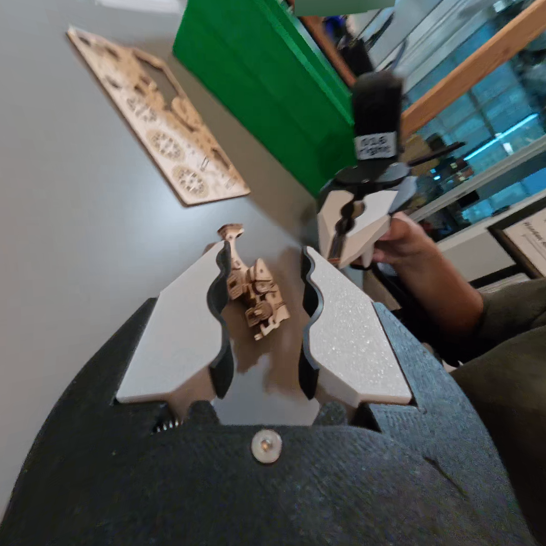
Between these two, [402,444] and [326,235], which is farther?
[326,235]

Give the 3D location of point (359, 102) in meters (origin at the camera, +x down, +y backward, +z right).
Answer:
(-0.158, -0.238, 0.080)

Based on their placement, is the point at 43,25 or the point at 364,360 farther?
the point at 43,25

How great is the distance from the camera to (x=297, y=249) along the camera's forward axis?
0.962 feet

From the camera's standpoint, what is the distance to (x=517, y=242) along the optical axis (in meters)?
0.600

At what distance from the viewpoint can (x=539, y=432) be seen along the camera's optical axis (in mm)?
203

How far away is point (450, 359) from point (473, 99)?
6181 millimetres

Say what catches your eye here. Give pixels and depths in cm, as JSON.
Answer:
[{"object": "grey bench", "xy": [32, 198], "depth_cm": 13.0}, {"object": "cut-out parts sheet", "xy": [161, 122], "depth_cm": 22.4}, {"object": "green bag", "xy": [256, 76], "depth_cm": 29.8}, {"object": "half-built wooden model", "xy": [256, 292], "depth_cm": 18.2}]

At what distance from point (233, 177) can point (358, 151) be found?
142 mm

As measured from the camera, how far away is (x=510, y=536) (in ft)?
0.141

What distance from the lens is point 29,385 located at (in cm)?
10.0

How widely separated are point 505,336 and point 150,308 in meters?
0.405

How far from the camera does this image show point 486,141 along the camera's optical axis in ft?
14.934

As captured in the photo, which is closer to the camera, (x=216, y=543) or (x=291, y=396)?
(x=216, y=543)

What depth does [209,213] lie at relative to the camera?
218 mm

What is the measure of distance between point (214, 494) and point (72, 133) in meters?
0.211

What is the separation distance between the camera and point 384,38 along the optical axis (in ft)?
15.512

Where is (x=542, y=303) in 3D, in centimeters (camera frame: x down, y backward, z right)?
(3.6, -30.0, 31.4)
